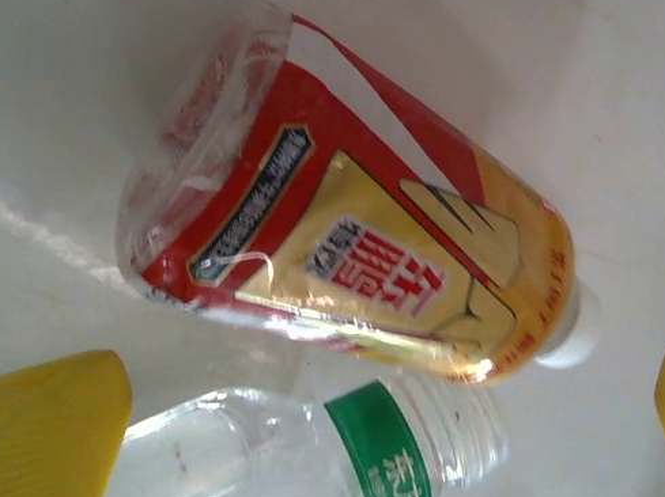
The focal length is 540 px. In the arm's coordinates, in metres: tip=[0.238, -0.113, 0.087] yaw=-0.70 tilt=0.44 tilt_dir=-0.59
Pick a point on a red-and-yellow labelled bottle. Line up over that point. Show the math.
Red-and-yellow labelled bottle: pixel (354, 246)
Going straight down, the gripper lands at: (361, 332)
Offset right in the image ≈ -0.001 m
Offset up in the image ≈ 0.020 m
Image right, in the arm's axes = (cos(yaw), sin(yaw)) = (cos(-0.70), sin(-0.70)) = (0.765, -0.644)
Image up, in the arm's axes = (-sin(yaw), cos(yaw)) = (0.644, 0.765)
Move = offset right × image right + offset up × image up = -0.001 × (0.765, -0.644) + 0.020 × (0.644, 0.765) = (0.012, 0.016) m
New position = tip + move = (0.238, -0.113) + (0.012, 0.016) = (0.250, -0.097) m
Length of the move = √(0.012² + 0.016²) = 0.02000 m
Lined up before moving (within 0.02 m)? 0.02000 ≥ 0.02, so no
